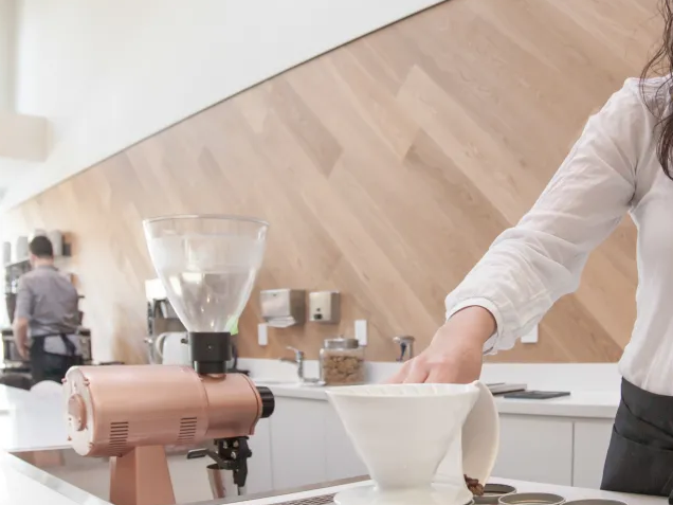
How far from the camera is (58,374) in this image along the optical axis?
6951 millimetres

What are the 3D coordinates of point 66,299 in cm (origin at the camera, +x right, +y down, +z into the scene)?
(-204, 35, 669)

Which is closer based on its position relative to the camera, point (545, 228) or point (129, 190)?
point (545, 228)

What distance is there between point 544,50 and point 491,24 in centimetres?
32

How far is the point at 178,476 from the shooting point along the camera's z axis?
1596 mm

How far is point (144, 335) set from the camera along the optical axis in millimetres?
6507

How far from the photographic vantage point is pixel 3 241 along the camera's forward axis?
405 inches

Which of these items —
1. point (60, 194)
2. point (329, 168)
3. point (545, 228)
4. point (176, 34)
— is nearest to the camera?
point (545, 228)

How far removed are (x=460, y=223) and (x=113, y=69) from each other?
4.53 meters

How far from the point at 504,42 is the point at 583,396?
1416mm

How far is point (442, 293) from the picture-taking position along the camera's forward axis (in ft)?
12.0

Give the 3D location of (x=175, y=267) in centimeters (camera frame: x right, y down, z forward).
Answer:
(-30, 3, 162)

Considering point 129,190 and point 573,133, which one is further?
point 129,190

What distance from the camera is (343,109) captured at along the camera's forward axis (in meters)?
4.29

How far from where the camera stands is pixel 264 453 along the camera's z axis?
3.99 meters

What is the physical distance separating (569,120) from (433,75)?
2.71ft

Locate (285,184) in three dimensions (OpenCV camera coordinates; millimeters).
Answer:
(-279, -374, 4754)

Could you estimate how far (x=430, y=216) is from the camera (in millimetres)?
3717

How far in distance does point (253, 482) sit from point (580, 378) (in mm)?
1578

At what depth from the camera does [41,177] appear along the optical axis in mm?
9018

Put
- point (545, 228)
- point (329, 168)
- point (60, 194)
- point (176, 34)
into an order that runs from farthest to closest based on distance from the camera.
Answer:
1. point (60, 194)
2. point (176, 34)
3. point (329, 168)
4. point (545, 228)

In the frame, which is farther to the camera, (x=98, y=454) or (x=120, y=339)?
(x=120, y=339)

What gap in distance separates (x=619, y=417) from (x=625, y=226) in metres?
1.64
